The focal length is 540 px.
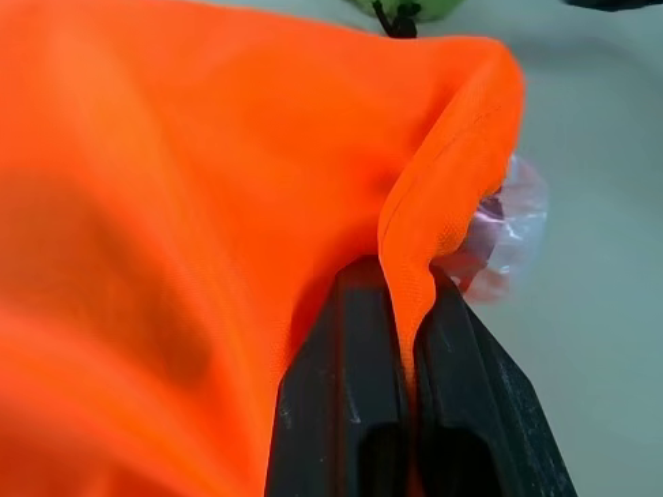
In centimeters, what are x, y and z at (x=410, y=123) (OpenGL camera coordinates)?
(1.6, 2.5, -10.5)

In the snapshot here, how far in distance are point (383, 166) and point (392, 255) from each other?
0.032 metres

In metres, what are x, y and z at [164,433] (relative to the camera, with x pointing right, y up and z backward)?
(-0.029, -0.032, -0.093)

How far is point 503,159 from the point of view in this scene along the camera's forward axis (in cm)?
9.4

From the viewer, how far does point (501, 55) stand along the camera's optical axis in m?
0.101

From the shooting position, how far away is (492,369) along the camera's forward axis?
66 millimetres

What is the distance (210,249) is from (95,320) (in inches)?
1.04

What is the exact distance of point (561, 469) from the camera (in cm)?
5.8

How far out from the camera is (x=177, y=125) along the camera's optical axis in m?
0.113

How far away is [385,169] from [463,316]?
4.1 centimetres

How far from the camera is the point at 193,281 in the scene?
97 mm

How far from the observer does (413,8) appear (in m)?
0.216

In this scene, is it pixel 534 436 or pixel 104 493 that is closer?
pixel 534 436

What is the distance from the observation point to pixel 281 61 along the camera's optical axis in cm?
11.8

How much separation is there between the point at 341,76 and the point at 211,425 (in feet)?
0.240

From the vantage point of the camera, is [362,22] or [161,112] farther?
[362,22]

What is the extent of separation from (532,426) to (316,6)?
0.203m

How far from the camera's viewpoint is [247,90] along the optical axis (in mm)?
117

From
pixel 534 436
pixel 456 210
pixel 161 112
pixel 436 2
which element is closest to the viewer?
pixel 534 436

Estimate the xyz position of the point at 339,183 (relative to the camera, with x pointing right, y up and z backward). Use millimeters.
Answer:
(2, 13, -103)

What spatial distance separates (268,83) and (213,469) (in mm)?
78

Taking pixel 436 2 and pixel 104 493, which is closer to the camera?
pixel 104 493

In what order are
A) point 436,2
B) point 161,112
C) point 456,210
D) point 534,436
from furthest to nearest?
point 436,2
point 161,112
point 456,210
point 534,436
